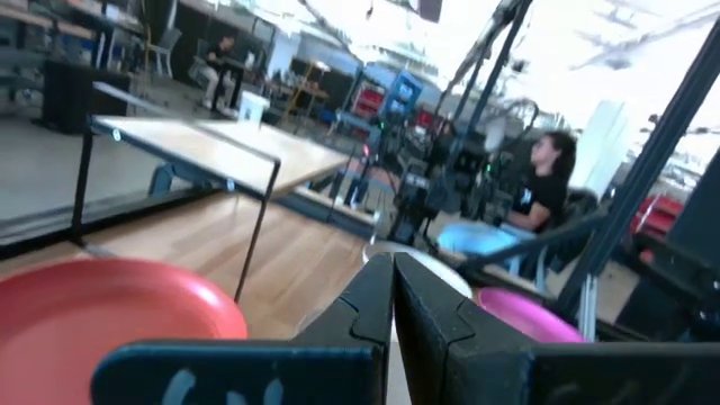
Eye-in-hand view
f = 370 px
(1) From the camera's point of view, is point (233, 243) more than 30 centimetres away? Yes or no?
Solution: Yes.
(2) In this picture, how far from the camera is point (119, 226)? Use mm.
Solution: The camera is 473 millimetres from point (119, 226).
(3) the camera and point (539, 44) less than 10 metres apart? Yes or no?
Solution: Yes.
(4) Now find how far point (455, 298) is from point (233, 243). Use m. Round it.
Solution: It's about 0.52 metres.
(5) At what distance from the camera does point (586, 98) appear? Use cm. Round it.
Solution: Approximately 416 centimetres.
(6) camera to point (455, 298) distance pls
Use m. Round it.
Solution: Maybe 0.07 metres.
